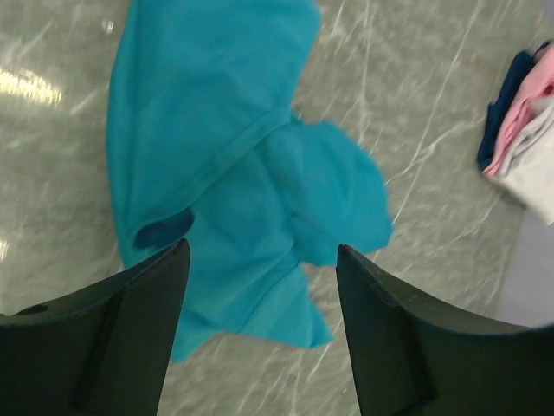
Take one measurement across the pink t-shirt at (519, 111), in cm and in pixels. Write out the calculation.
Actual size ≈ 3.5 cm
Endpoints: (511, 105), (531, 119)
Apparent size = √((531 - 511)² + (119 - 105)²) = 24 px
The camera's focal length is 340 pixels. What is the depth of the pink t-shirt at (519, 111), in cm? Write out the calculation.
Distance = focal length · actual size / apparent size = 340 · 3.5 / 24 = 49.6 cm
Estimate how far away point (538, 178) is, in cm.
53.7
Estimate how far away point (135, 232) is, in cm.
24.7
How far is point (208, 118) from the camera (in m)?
0.243
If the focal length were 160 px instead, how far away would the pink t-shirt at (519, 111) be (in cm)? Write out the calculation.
Distance = focal length · actual size / apparent size = 160 · 3.5 / 24 = 23.3 cm
